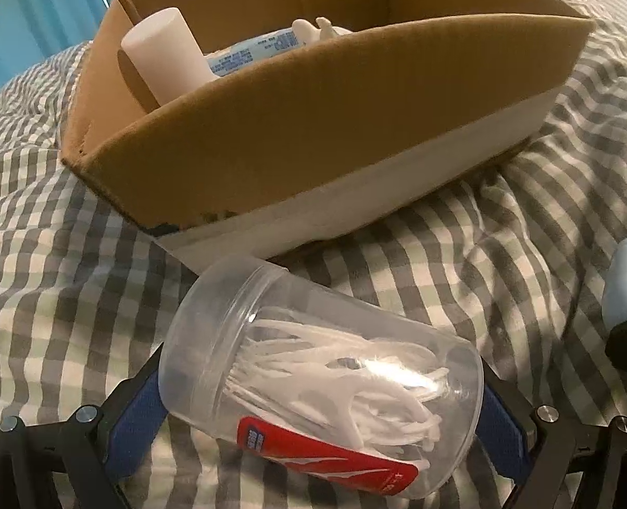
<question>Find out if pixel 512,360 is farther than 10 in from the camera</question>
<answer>No.</answer>
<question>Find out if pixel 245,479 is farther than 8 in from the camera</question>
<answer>No.</answer>
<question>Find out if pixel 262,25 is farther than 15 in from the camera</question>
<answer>No.</answer>
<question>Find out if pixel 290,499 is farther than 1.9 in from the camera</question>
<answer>Yes.</answer>
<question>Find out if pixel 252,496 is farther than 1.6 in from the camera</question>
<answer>Yes.</answer>
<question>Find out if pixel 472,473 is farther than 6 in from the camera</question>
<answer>No.</answer>
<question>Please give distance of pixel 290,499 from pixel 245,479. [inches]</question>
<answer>0.7</answer>
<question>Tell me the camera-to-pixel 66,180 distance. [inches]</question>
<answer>6.3</answer>
